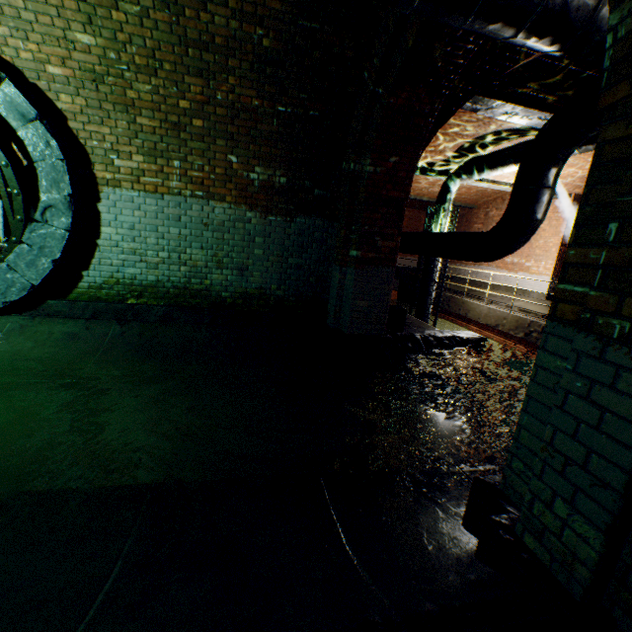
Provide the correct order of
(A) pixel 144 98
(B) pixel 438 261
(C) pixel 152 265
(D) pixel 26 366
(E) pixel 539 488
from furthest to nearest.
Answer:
(B) pixel 438 261
(C) pixel 152 265
(A) pixel 144 98
(D) pixel 26 366
(E) pixel 539 488

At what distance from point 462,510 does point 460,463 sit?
860 mm

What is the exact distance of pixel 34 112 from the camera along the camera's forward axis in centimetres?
377

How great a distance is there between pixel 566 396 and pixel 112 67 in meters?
5.53

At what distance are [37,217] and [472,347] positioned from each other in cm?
702

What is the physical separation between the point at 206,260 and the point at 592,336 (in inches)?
185

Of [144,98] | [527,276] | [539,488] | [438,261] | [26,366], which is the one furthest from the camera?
[527,276]

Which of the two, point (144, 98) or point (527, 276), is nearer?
point (144, 98)

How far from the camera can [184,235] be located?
4.77 meters

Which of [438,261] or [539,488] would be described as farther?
[438,261]

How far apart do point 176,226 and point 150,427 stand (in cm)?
295

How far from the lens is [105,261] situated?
4641mm

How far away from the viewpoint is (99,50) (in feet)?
12.3

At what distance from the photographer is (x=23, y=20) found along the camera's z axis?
11.4 feet

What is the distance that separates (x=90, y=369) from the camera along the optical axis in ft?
12.6

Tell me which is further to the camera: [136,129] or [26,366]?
[136,129]

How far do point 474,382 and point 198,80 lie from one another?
566 cm

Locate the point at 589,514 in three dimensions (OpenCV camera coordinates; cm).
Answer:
(113, 83, 131)

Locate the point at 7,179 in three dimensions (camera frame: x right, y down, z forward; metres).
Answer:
(-3.69, -1.63, 3.78)

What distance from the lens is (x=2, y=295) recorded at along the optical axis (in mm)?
4227

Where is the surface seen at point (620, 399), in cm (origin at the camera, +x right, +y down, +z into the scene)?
(118, 32, 123)

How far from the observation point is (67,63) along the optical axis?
3781 mm

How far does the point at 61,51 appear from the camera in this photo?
3.71 meters
